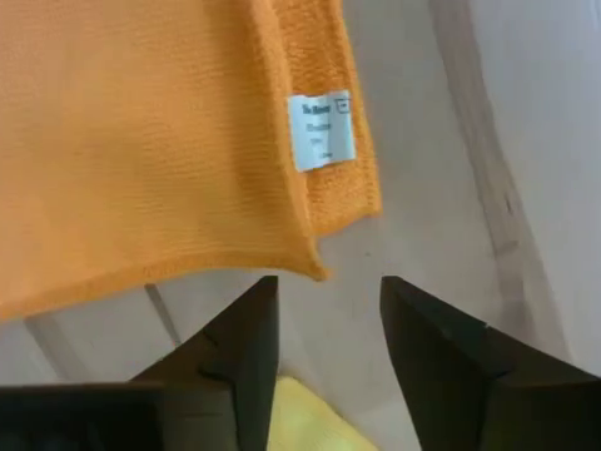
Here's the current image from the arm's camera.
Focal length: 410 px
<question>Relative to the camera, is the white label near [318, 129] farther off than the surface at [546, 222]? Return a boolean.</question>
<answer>False</answer>
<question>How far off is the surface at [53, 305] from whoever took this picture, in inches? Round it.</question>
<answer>Looks like 5 in.</answer>
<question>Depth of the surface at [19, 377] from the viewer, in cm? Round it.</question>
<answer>I'd say 15 cm.</answer>
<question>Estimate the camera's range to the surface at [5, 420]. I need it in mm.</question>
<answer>35 mm from the camera.</answer>
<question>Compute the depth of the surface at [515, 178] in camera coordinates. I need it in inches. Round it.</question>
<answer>6 in.</answer>
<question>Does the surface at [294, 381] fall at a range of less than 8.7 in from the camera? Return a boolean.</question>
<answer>True</answer>
